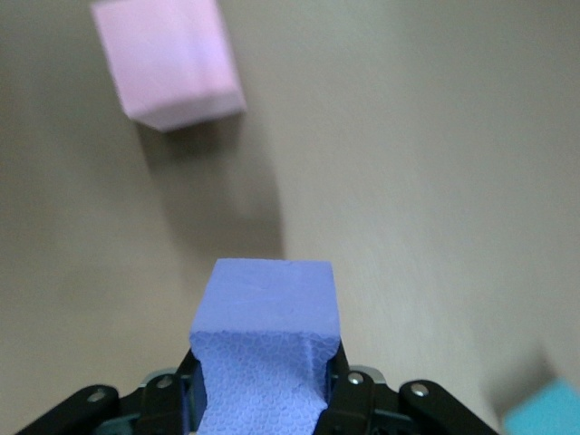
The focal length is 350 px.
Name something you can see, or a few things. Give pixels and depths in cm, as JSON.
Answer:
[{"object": "purple block", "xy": [265, 349], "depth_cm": 12.7}]

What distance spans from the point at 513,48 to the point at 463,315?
7.72 inches

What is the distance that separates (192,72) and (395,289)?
0.20 m

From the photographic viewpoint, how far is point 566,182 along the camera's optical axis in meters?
0.26

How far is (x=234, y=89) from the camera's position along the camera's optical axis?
0.19 metres

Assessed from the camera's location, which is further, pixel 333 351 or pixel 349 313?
pixel 349 313

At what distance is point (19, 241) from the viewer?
254 mm

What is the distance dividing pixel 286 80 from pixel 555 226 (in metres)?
0.23

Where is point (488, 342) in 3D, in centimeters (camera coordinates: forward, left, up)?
(26.9, -15.2, -9.5)

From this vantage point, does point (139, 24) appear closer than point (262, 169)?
Yes

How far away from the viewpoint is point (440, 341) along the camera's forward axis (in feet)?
0.88

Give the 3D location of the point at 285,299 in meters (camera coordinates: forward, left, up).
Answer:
(0.143, 0.003, -0.033)

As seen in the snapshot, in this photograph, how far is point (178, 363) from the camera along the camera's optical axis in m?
0.27

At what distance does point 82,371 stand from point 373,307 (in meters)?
0.23

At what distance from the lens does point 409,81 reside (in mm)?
245

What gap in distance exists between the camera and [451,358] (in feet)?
0.89

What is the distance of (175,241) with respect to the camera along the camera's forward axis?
256mm

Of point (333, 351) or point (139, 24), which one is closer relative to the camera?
point (333, 351)
